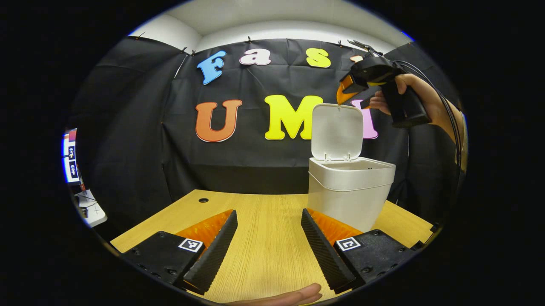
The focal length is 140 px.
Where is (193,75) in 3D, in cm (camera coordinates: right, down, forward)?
(-54.8, -65.8, 67.4)

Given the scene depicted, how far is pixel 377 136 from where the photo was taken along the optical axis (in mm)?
661

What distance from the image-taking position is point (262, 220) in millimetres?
460

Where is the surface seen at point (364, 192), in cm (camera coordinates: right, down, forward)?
(18.7, 7.9, 21.7)

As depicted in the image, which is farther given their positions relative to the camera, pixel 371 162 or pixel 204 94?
pixel 204 94

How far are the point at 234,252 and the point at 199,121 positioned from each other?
0.764 metres

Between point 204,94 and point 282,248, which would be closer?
point 282,248

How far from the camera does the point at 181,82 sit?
0.666 m

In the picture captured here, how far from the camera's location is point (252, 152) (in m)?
0.713

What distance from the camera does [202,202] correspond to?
0.556 metres

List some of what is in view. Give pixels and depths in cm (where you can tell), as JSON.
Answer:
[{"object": "screen", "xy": [67, 155]}, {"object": "wooden table", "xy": [264, 220], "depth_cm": 45.7}, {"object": "white desktop bin", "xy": [349, 199], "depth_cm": 22.2}]

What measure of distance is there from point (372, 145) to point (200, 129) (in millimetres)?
1054

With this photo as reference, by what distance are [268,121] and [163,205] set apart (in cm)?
93.1

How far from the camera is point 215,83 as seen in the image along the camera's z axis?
0.700 metres

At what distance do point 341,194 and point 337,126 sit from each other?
0.819 feet

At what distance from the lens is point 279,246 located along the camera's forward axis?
0.317m

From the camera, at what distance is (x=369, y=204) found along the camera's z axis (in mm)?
223

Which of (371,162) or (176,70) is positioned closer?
(371,162)
